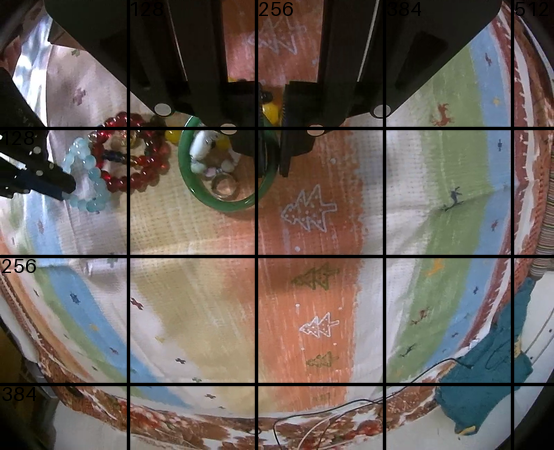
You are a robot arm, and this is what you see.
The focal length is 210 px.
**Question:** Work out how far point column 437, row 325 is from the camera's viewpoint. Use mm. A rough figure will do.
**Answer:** 223 millimetres.

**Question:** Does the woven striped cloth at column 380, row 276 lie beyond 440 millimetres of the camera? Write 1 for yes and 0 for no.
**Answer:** 0

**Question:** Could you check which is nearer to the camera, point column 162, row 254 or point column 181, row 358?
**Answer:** Point column 162, row 254.

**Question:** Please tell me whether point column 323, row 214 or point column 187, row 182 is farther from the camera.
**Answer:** Point column 323, row 214.

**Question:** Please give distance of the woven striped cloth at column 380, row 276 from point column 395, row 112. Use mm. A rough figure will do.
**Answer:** 147 millimetres.

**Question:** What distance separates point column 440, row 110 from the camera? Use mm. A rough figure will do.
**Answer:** 124 millimetres.

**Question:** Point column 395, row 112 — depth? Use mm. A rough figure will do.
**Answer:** 128 millimetres.

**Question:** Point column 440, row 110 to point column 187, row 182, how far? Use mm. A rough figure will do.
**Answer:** 216 millimetres.

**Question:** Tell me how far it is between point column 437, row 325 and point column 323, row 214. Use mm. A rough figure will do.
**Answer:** 276 millimetres.

